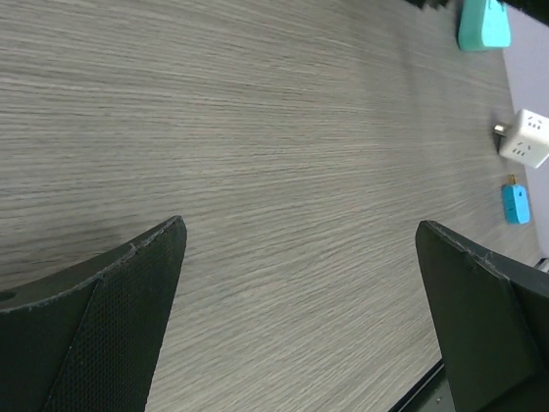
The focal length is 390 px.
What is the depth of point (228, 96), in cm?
21.7
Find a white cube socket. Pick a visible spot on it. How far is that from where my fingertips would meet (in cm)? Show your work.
Where the fingertips would meet: pixel (304, 230), depth ≈ 14.9 cm
White cube socket: pixel (531, 138), depth ≈ 52.4 cm
Forward = object depth - fingertip depth = 52.4 - 14.9 = 37.5 cm
Right of the fingertips ≈ 30.3 cm
Down from the fingertips ≈ -7.8 cm
Distance = sqrt(forward^2 + right^2 + down^2) = sqrt(37.5^2 + 30.3^2 + (-7.8)^2) = 48.8 cm
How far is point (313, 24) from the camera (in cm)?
28.5
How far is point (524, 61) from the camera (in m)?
0.69
